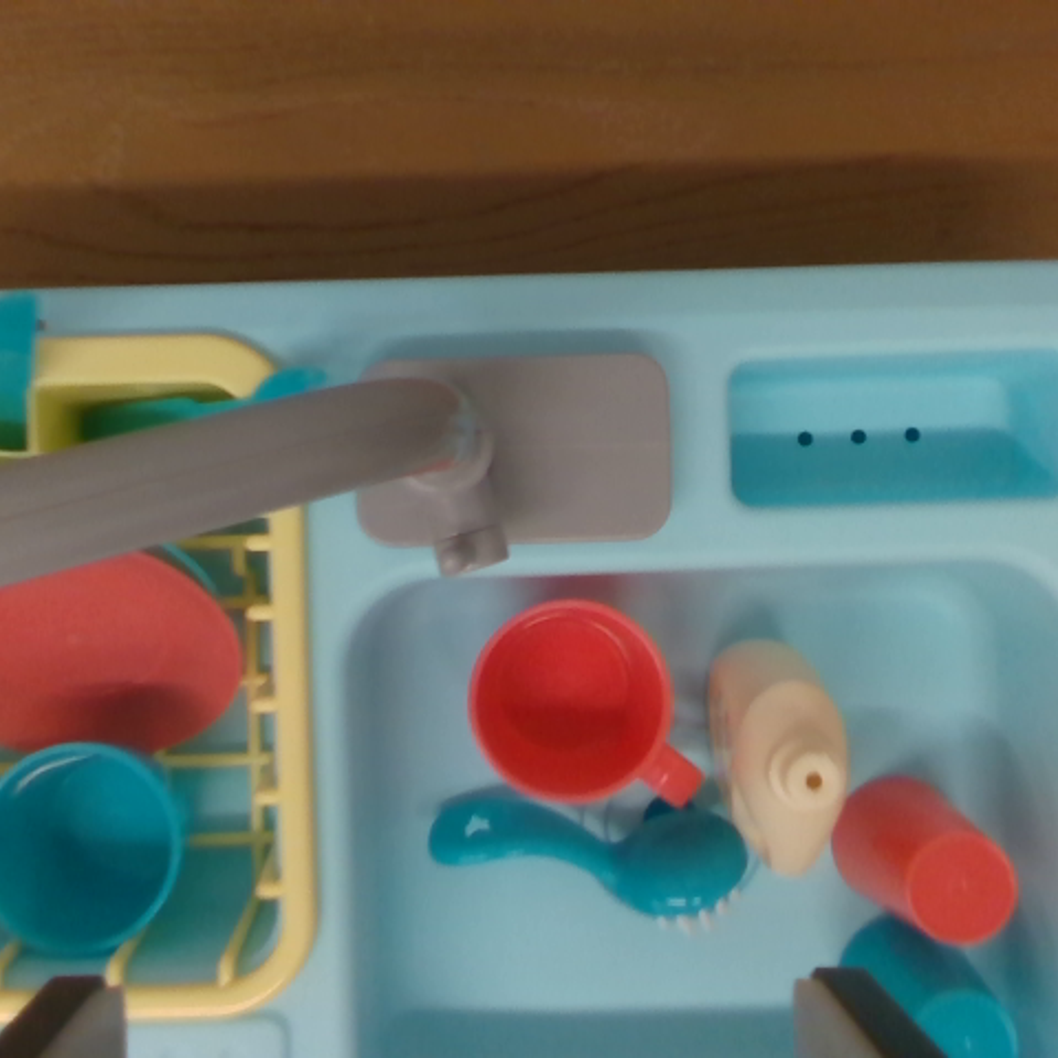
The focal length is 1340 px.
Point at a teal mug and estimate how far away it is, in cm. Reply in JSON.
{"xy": [80, 849], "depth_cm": 42.1}
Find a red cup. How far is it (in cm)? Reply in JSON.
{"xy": [576, 699], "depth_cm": 42.6}
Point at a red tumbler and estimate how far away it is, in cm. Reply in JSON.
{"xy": [922, 860], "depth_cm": 37.6}
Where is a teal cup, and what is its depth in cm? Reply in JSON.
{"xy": [940, 1001], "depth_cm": 37.7}
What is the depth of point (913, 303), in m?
0.366
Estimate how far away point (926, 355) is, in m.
0.375
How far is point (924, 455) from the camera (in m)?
0.410
